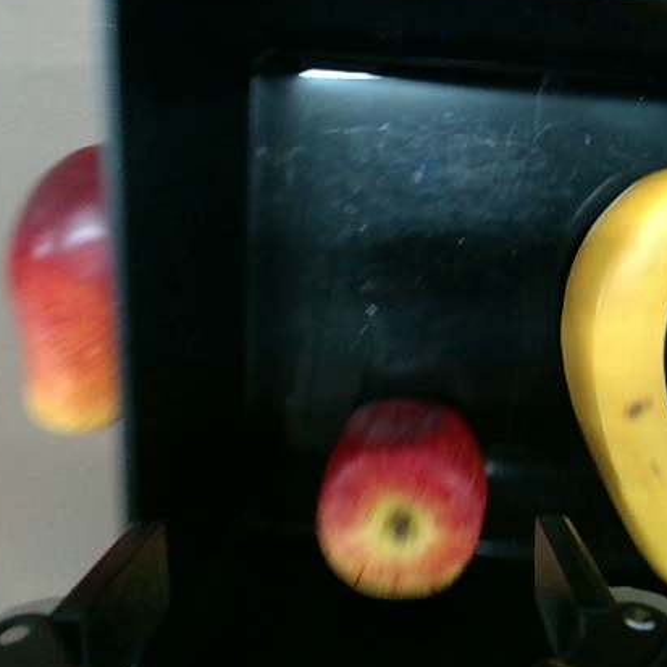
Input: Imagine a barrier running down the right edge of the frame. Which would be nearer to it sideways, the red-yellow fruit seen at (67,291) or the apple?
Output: The apple.
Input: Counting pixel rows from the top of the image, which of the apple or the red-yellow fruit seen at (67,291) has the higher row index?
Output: The apple.
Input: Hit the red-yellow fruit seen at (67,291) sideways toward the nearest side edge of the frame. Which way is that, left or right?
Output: Left.
